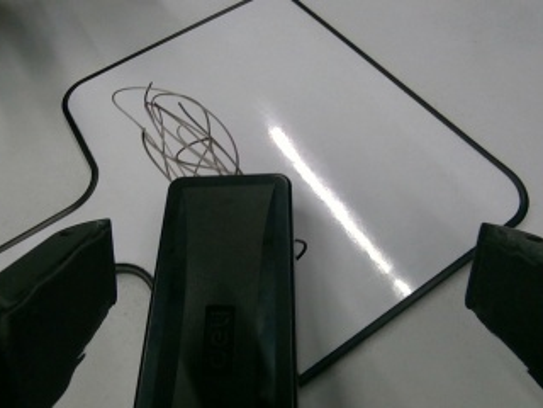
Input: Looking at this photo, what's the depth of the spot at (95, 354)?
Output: 14.4 cm.
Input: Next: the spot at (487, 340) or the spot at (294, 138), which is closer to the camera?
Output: The spot at (487, 340).
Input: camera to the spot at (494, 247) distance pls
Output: 8.5 cm.
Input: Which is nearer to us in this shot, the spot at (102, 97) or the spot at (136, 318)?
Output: The spot at (136, 318).
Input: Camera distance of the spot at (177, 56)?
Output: 22.3 cm.
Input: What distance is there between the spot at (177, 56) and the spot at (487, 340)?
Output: 21.4 cm.
